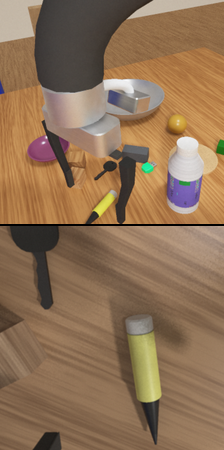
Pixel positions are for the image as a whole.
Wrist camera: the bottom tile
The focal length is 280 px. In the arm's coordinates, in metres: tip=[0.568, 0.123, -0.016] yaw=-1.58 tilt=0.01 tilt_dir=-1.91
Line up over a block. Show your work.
Block: pixel (6, 356)
Going straight down, the gripper lands at: (158, 402)
Gap right in the picture ≈ -0.080 m
Gap up in the picture ≈ 0.039 m
Picture right, in the arm's axes = (cos(yaw), sin(yaw)) = (cos(-1.58), sin(-1.58)) = (-0.009, -1.000)
Picture up, in the arm's axes = (-sin(yaw), cos(yaw)) = (1.000, -0.009)
Move = gap right × picture right + gap up × picture up = -0.080 × (-0.009, -1.000) + 0.039 × (1.000, -0.009) = (0.040, 0.080) m
Target = tip + move = (0.568, 0.123) + (0.040, 0.080) = (0.608, 0.203) m
Distance to move = √(0.040² + 0.080²) = 0.089 m
Already lined up (within 0.02 m)? 0.089 ≥ 0.02, so no
